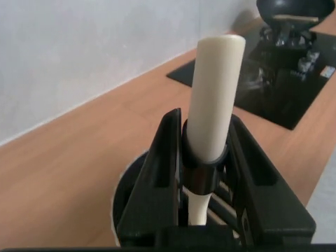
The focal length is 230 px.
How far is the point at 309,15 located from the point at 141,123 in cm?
74.1

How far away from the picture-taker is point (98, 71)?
0.67 m

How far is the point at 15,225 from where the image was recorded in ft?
1.26

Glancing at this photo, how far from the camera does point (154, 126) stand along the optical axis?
0.56 meters

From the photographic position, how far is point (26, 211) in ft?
1.32

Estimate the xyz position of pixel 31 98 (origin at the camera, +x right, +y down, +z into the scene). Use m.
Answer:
(-0.325, -0.066, 0.565)

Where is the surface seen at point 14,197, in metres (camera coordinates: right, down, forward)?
(-0.278, 0.129, 0.427)

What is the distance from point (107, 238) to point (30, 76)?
16.02 inches

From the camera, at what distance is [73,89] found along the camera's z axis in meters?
0.64

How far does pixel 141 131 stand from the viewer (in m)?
0.55

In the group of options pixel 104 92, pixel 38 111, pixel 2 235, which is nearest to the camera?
pixel 2 235

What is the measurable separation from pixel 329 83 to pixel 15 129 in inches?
32.82

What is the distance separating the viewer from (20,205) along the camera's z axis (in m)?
0.41

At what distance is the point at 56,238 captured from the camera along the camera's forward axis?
1.191 ft

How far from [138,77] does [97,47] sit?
15.4 cm

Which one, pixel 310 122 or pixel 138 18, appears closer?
pixel 310 122

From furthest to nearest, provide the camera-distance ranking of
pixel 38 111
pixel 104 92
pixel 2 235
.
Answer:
pixel 104 92 → pixel 38 111 → pixel 2 235

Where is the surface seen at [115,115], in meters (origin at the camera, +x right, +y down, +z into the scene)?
(-0.136, -0.027, 0.607)

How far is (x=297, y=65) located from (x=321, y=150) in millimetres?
347

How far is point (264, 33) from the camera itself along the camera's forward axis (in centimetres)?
78.5

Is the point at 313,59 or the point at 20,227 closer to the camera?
the point at 20,227

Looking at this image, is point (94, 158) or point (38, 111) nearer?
point (94, 158)

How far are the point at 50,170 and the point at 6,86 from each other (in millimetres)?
214
